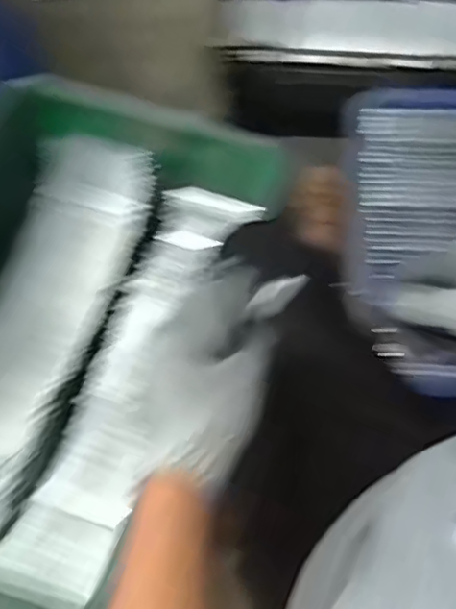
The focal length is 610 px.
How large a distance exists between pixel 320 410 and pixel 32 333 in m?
0.531

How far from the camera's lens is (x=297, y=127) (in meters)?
1.073

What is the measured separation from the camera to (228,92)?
1.053 meters

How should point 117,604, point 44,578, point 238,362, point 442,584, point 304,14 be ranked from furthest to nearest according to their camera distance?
point 304,14
point 44,578
point 238,362
point 117,604
point 442,584

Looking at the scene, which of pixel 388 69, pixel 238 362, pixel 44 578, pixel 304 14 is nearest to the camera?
pixel 238 362

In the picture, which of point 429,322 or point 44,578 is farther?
point 44,578

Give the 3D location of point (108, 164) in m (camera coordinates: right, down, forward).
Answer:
(-0.176, -0.212, 0.912)

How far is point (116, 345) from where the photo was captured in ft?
2.985

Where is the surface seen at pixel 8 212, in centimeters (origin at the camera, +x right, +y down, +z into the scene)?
(-32.1, -14.1, 93.2)

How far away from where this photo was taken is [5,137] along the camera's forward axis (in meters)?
0.887

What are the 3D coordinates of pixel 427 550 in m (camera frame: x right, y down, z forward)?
(0.086, 0.104, 0.264)

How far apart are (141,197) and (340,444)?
0.544 metres

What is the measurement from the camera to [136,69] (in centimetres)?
139.2

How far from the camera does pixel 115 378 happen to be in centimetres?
89.9

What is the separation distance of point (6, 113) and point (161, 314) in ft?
1.174

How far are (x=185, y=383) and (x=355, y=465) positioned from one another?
20.4 cm

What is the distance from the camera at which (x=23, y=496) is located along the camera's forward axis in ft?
2.697

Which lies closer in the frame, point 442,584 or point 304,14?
point 442,584

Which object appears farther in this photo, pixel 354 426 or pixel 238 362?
pixel 354 426

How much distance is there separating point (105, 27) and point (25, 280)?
0.705 meters

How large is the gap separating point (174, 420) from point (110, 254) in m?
0.597

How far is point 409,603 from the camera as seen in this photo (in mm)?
244

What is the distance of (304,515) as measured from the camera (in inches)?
19.54
